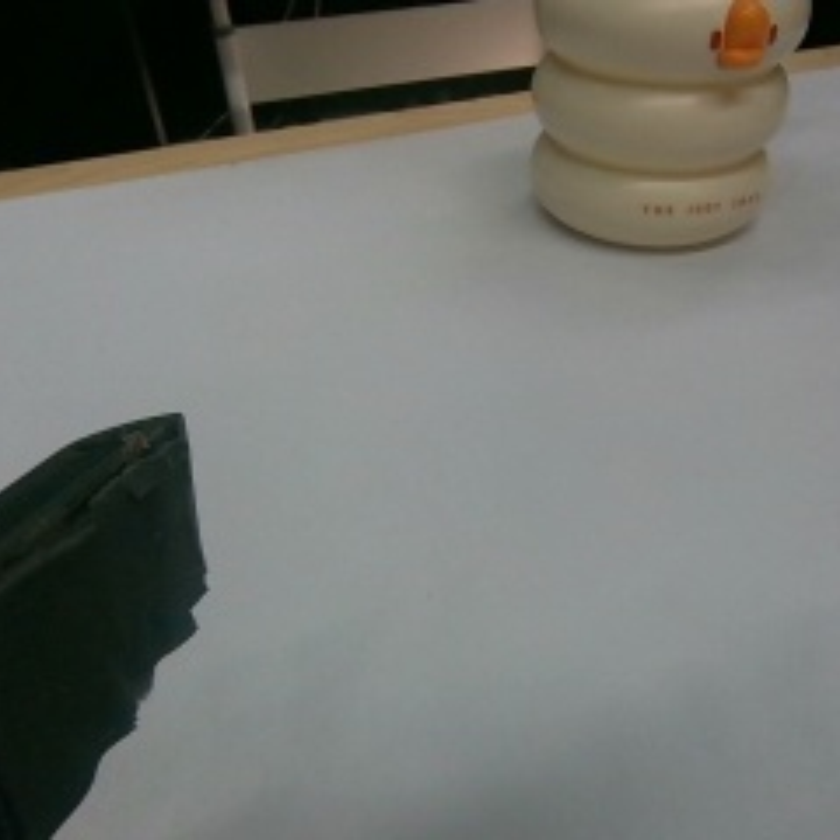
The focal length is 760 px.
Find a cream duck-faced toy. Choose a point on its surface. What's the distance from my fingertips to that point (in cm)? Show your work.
Where the fingertips would meet: pixel (561, 470), depth ≈ 11.4 cm
Cream duck-faced toy: pixel (659, 78), depth ≈ 26.7 cm
Forward = object depth - fingertip depth = 26.7 - 11.4 = 15.3 cm
Right of the fingertips ≈ 4.8 cm
Down from the fingertips ≈ -12.8 cm
Straight-line distance = √(forward² + right² + down²) = √(15.3² + 4.8² + (-12.8)²) = 20.5 cm
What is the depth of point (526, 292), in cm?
29.1
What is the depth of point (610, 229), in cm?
30.7
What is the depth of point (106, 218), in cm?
33.8
